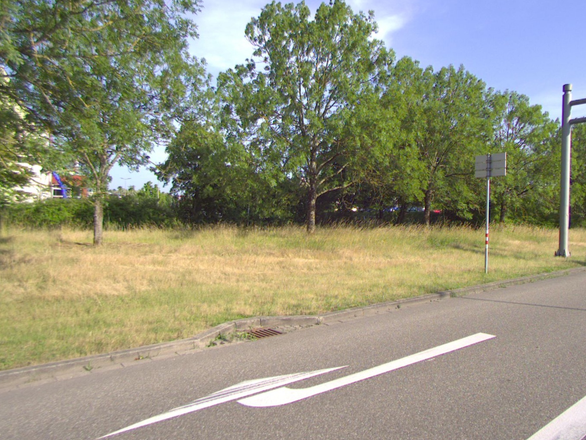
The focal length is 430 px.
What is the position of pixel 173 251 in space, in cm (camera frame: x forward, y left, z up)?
(1351, 368, -94)

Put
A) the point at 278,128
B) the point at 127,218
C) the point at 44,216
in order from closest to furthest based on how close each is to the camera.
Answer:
the point at 278,128
the point at 44,216
the point at 127,218

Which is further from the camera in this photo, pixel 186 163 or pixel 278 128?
pixel 186 163

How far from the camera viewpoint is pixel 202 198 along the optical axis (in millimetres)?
30256

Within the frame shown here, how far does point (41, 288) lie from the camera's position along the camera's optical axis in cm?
823

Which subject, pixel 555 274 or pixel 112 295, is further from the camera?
pixel 555 274

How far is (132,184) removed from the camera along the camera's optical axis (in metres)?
9.31

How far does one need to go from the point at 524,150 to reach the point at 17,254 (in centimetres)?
3347

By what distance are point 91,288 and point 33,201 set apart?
19259 mm

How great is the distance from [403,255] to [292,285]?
7.43 meters

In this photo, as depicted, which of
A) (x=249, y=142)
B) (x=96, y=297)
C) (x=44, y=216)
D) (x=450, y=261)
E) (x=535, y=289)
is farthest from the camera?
(x=44, y=216)

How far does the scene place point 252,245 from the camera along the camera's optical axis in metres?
14.0

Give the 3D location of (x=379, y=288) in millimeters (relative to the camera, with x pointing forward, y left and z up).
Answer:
(8779, -1768, -1351)

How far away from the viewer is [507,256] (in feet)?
54.2

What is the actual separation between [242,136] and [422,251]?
8.88 meters

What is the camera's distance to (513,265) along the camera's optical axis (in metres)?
13.8

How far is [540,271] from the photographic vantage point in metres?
12.4

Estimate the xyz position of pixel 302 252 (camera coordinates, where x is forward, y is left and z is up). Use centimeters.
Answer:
(1426, -34, -103)

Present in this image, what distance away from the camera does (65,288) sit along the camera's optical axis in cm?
812

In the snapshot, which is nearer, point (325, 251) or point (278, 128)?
point (325, 251)

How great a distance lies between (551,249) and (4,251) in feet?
71.0

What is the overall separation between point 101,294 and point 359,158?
1522 cm

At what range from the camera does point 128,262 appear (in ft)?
36.9
